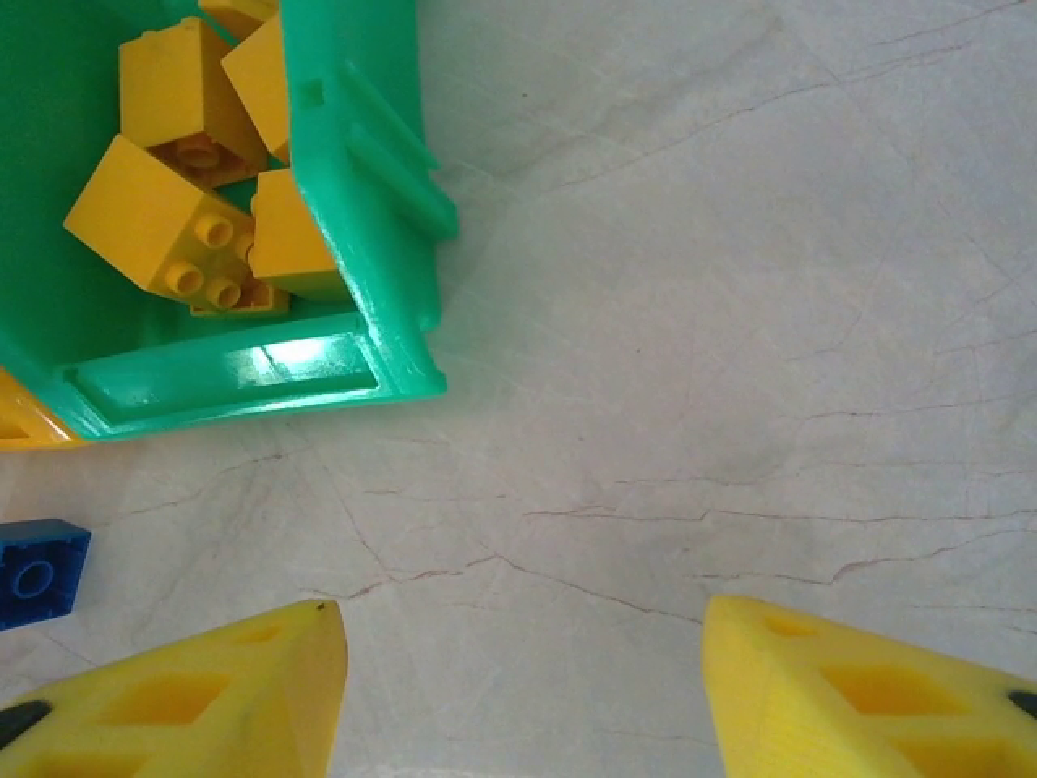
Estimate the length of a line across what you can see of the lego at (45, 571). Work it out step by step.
Actual size ~ 3.5 cm
Opposite edges: (45, 519), (45, 618)
Size in pixels = 618 - 519 = 99 px
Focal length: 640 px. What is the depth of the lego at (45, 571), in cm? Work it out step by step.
Depth = focal length * actual size / size in pixels = 640 * 3.5 / 99 = 22.6 cm
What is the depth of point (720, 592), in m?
0.17
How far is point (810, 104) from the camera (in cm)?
17.3
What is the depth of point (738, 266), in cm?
17.4
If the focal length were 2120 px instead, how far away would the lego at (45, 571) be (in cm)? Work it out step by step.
Depth = focal length * actual size / size in pixels = 2120 * 3.5 / 99 = 74.9 cm
